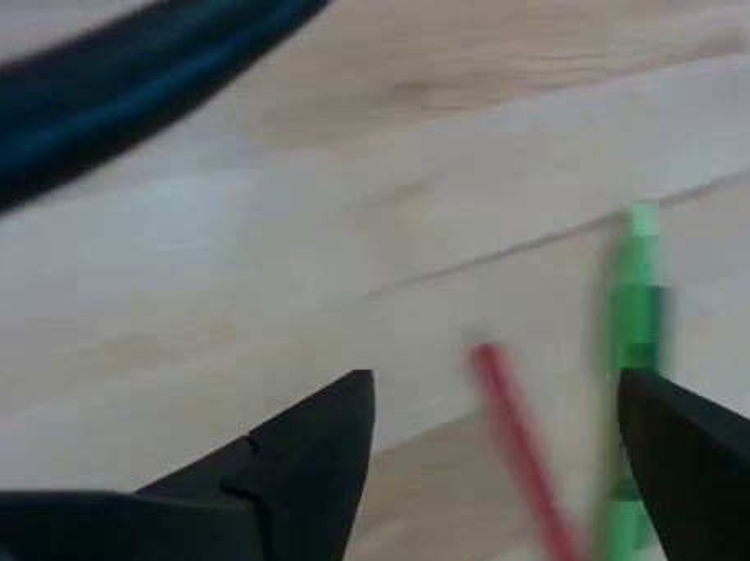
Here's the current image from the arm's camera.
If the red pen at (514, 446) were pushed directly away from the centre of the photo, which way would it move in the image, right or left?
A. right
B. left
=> A.
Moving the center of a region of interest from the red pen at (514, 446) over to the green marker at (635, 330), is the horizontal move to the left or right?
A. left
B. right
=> B.
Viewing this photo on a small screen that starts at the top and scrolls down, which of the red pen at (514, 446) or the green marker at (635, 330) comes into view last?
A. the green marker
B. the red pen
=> B.
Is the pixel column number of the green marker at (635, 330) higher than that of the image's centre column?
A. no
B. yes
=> B.
